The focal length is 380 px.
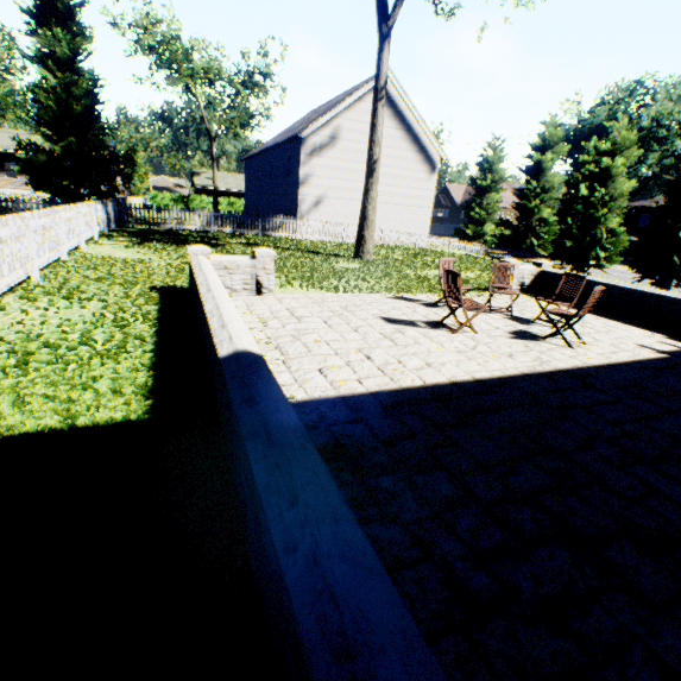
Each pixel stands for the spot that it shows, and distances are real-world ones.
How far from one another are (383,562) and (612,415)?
12.0 ft

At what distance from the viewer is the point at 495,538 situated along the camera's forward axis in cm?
262

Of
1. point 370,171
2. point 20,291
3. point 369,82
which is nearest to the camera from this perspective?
point 20,291

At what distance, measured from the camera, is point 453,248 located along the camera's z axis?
87.2 feet

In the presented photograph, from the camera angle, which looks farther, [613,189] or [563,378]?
[613,189]

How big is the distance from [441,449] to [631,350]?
5758mm

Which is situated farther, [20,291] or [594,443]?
[20,291]

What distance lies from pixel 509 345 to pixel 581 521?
4.21m

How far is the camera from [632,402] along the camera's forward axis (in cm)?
489

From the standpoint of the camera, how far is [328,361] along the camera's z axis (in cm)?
525

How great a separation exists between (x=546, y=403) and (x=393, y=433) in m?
2.17

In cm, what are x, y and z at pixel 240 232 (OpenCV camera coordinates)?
(-642, -700, 2432)

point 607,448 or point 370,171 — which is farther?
point 370,171

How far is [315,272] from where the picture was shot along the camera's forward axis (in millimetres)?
11861

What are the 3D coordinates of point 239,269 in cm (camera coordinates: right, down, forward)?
(-217, -154, 814)

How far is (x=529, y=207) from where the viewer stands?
29.8 metres

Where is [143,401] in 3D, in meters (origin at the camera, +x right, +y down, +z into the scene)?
(-1.95, 0.60, 3.78)

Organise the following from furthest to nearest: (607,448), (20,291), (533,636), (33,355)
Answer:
(20,291), (33,355), (607,448), (533,636)

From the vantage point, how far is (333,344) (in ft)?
19.5

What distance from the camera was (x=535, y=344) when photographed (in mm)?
6883

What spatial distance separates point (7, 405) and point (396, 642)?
4.07m

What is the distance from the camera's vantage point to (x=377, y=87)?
1419 cm

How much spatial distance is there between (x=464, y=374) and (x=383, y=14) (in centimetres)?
1514
